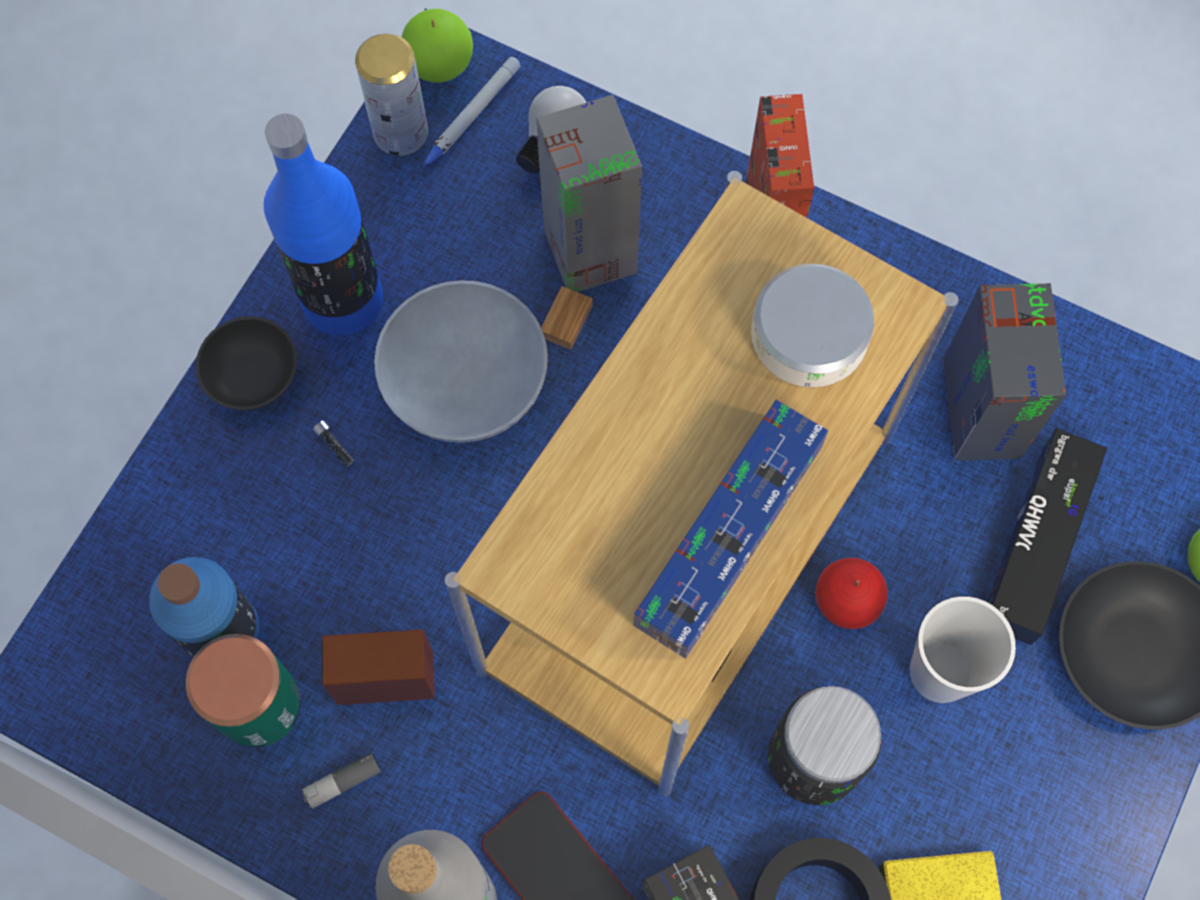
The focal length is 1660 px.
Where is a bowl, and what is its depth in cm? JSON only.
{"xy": [246, 363], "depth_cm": 152.0}
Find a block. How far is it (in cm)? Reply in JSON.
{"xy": [566, 317], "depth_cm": 152.2}
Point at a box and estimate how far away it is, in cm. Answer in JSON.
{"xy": [1003, 371], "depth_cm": 135.1}
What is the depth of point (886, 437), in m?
1.480
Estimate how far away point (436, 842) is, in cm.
117.2
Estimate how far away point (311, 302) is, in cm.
147.4
